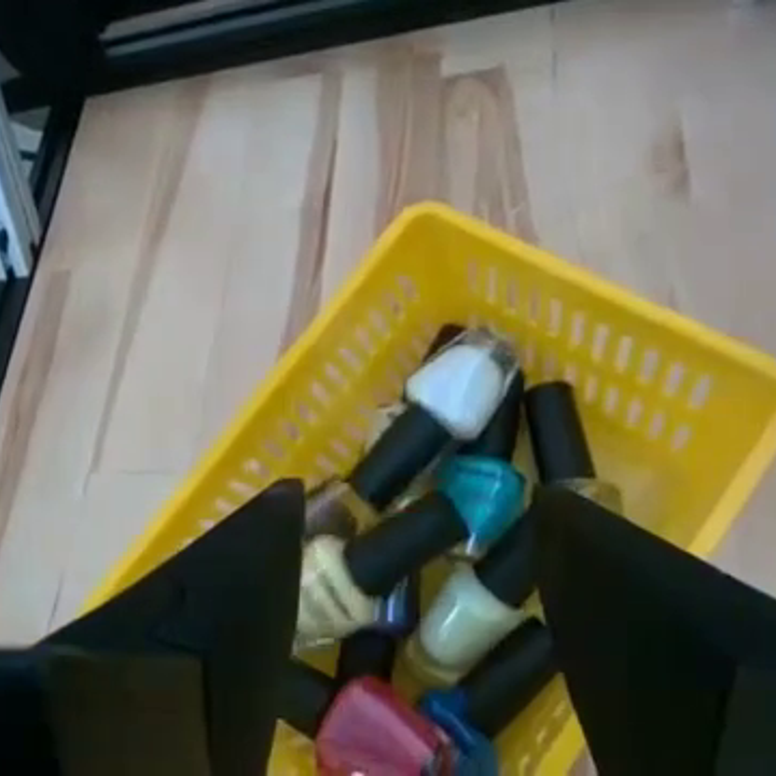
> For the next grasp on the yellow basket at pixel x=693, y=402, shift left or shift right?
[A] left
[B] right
B
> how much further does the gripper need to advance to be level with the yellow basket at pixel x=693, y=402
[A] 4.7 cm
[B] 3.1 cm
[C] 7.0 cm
C
